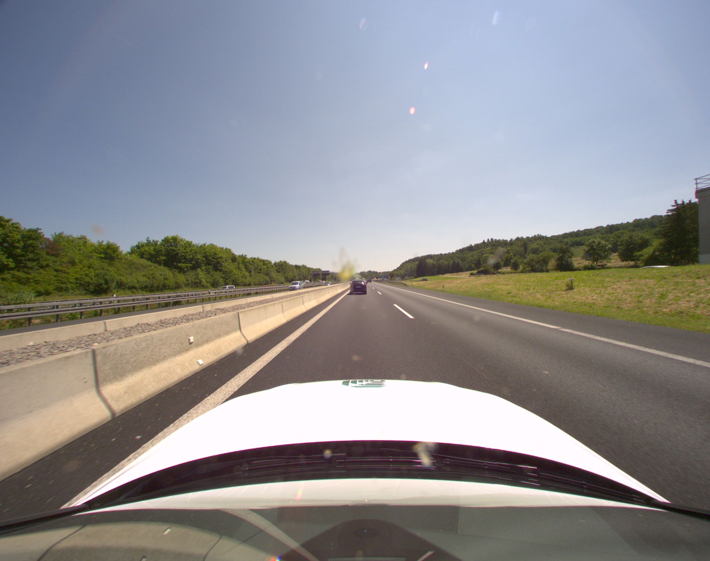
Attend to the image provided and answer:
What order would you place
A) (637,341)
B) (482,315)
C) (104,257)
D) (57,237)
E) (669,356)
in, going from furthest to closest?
(104,257), (57,237), (482,315), (637,341), (669,356)

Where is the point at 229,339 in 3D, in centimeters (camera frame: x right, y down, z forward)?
(-292, 135, 596)

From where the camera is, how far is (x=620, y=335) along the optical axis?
22.3 feet

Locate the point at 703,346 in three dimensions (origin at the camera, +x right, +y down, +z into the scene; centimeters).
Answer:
(726, 140, 561)

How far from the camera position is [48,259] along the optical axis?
39.7 m

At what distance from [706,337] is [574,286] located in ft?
43.7

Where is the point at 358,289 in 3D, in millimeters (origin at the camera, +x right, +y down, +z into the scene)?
(-152, 1009, 26798)

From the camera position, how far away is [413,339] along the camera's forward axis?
659 centimetres

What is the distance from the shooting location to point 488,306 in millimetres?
14115

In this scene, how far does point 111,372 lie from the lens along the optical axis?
127 inches

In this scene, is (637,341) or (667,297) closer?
(637,341)

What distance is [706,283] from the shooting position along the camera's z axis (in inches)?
506

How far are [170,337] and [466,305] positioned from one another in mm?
14005

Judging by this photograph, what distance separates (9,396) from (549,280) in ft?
96.6

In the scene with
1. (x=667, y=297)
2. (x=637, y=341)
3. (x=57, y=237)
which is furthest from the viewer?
(x=57, y=237)

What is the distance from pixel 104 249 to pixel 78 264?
795 centimetres

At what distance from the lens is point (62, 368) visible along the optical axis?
2.70 m

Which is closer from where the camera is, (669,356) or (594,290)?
(669,356)

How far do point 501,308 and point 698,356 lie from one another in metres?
8.07

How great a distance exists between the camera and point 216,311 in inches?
357

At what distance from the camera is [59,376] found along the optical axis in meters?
2.66

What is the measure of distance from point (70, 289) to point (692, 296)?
213ft

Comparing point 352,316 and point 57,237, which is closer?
point 352,316
